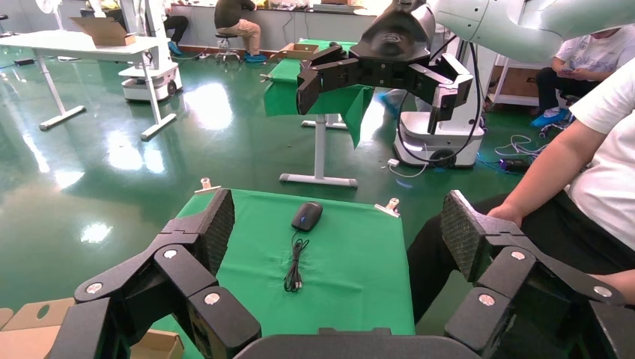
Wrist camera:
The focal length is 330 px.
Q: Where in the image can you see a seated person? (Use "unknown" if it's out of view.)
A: 570,172
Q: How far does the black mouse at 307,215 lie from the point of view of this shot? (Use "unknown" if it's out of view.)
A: 0.84 m
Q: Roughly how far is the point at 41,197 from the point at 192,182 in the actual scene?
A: 0.92 m
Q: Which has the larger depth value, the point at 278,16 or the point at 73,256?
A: the point at 278,16
